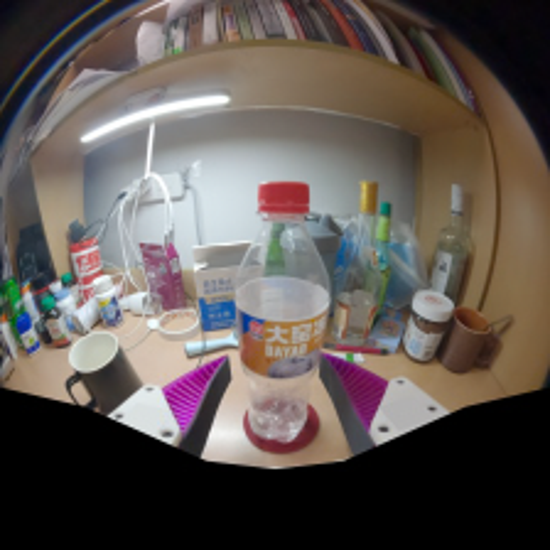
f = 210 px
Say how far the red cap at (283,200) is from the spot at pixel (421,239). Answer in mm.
About 563 millimetres

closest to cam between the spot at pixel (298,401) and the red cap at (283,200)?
The red cap at (283,200)

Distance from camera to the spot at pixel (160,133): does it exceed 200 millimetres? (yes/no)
Yes

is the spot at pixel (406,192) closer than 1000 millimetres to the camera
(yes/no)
Yes

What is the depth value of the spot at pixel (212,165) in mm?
About 533 millimetres

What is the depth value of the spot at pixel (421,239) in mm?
About 498 millimetres

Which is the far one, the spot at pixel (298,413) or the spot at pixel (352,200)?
The spot at pixel (352,200)

